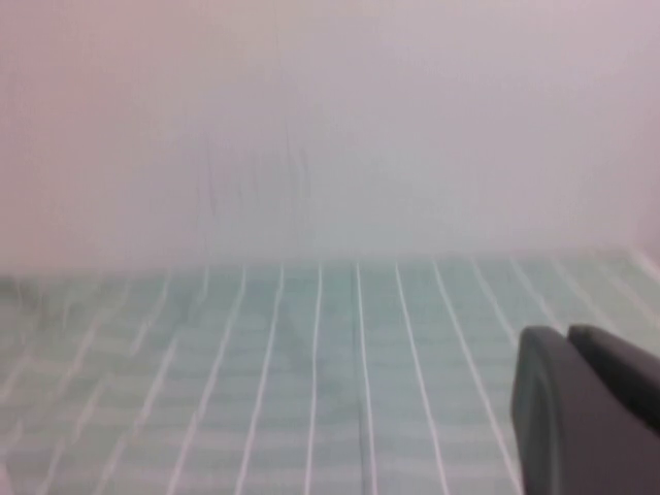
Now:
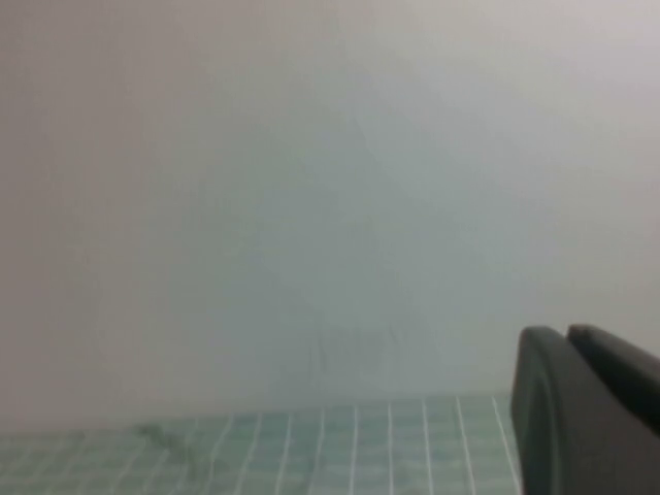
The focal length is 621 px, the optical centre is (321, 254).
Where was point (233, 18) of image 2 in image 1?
out of view
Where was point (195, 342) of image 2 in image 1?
[58, 163]
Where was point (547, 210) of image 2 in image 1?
[468, 31]
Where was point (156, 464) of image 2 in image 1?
out of view
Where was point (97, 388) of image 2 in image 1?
out of view
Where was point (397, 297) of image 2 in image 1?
[297, 124]
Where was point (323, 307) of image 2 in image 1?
[211, 130]
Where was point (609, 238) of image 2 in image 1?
[530, 71]
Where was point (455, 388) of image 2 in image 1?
[350, 242]
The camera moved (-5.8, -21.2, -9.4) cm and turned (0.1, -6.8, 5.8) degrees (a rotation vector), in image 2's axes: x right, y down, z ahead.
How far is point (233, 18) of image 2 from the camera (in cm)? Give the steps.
Same point in image 1: out of view, so can't triangulate
Depth by eye ≈ 74.8 cm
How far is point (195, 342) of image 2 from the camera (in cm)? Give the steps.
Same point in image 1: (58, 163)
Lens distortion: small
With the camera's turn undone = (58, 163) rotated by (-0.1, 6.8, -5.8) degrees = (134, 190)
Disparity in y = 190 - 342 = -152 px
Pixels from centre = 190 - 254 = -64 px
Depth = (focal length × move down - pixels from centre × move ahead) / disparity = (621 × (-21.2) - (-64) × (-9.4)) / (-152) = (-13165.2 - 601.6) / (-152) = -13766.8 / (-152) = 90.6 cm
